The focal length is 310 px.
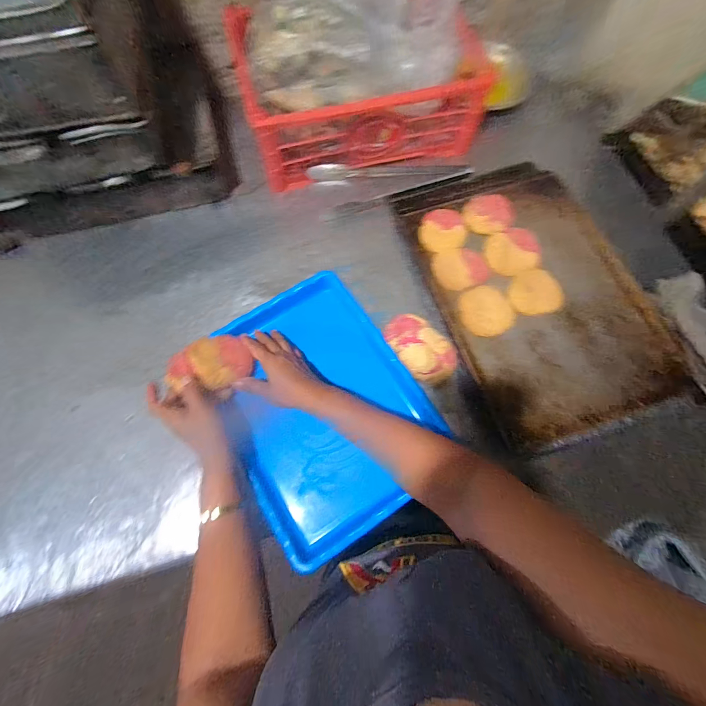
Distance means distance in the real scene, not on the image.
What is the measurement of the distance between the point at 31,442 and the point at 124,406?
153 mm

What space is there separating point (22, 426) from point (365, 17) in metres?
0.901

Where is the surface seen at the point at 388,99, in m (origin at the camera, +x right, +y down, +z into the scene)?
(0.062, -0.451, 0.559)

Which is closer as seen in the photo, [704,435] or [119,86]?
[119,86]

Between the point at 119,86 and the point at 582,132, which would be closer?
the point at 119,86

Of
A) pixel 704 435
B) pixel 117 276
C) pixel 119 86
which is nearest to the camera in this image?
pixel 119 86

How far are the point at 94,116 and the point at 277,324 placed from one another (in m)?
0.360

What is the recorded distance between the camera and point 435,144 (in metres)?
0.672

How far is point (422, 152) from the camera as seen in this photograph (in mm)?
678

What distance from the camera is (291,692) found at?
21.6cm

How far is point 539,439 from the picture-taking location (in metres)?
0.470

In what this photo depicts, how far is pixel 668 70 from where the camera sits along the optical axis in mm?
573

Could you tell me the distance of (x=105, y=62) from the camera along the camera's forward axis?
37.9 centimetres

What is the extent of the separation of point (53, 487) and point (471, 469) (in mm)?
601

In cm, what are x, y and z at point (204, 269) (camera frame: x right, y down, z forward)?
(-27.8, -15.6, 58.7)

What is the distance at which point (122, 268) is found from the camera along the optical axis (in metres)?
0.573

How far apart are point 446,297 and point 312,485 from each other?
37.4cm

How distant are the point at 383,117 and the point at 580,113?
500mm

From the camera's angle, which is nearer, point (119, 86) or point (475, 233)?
point (119, 86)

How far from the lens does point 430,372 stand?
49.8 centimetres

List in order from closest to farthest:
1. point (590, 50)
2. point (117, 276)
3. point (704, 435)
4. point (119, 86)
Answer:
point (119, 86) → point (704, 435) → point (117, 276) → point (590, 50)

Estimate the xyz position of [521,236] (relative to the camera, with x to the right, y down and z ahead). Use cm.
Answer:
(30.3, -21.0, 56.5)

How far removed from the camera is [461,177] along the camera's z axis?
649 mm
